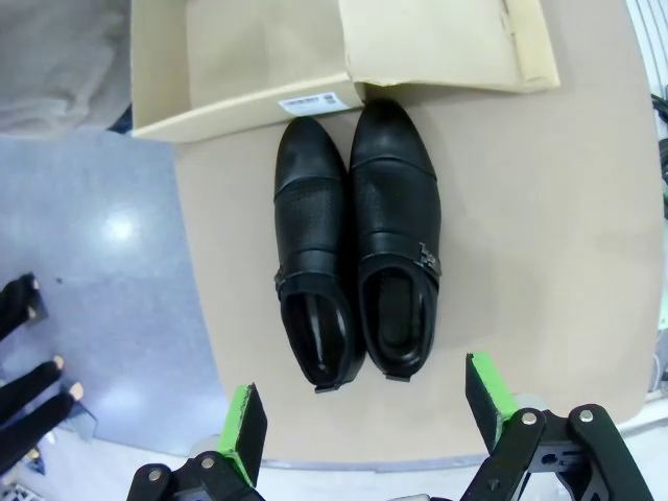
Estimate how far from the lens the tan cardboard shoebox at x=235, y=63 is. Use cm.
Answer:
Approximately 38.7 cm.
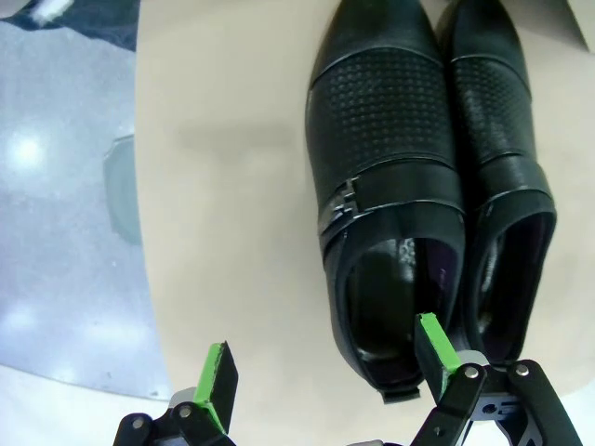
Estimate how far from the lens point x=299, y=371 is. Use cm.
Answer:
Approximately 29.1 cm.
